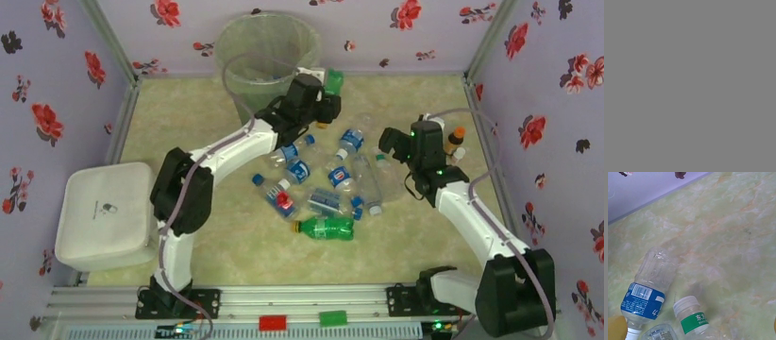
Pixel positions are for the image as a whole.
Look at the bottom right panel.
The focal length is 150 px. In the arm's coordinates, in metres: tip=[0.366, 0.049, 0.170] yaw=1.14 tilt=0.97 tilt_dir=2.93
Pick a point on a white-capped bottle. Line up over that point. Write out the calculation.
White-capped bottle: pixel (693, 318)
Where the gripper would land: (733, 334)
Error right in the image: about -0.046 m
Error up in the image: about 0.021 m
Image right, in the arm's axes = (cos(yaw), sin(yaw)) = (cos(1.14), sin(1.14)) = (0.418, 0.909)
Image up, in the arm's axes = (-sin(yaw), cos(yaw)) = (-0.909, 0.418)
Move = error right * image right + error up * image up = -0.046 * (0.418, 0.909) + 0.021 * (-0.909, 0.418) = (-0.038, -0.033) m
Target = tip + move = (0.366, 0.049) + (-0.038, -0.033) = (0.328, 0.016) m
Length of the move = sqrt((-0.038)^2 + (-0.033)^2) = 0.050 m
Lined up before the move (within 0.02 m)? 0.050 >= 0.02, so no
